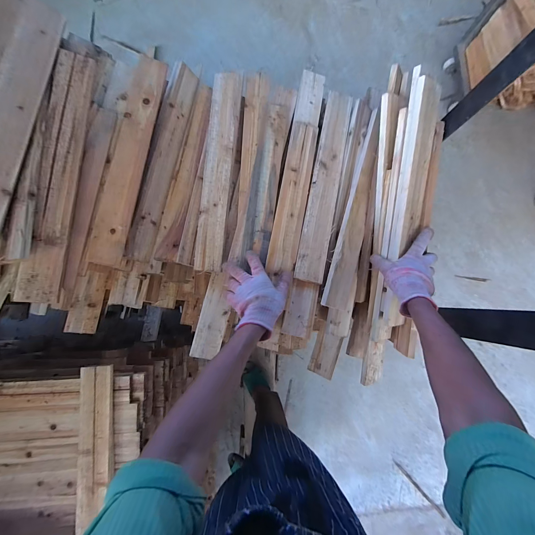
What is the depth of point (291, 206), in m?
0.585
